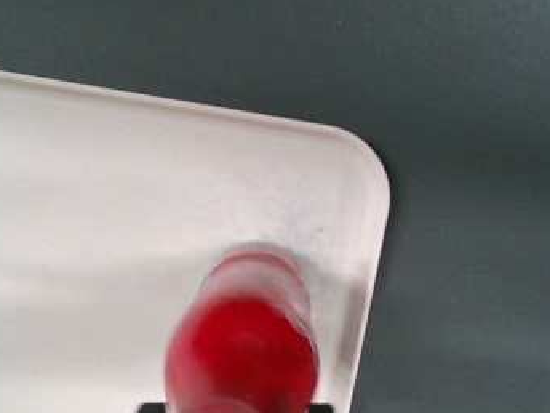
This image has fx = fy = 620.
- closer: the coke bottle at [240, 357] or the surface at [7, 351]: coke bottle at [240, 357]
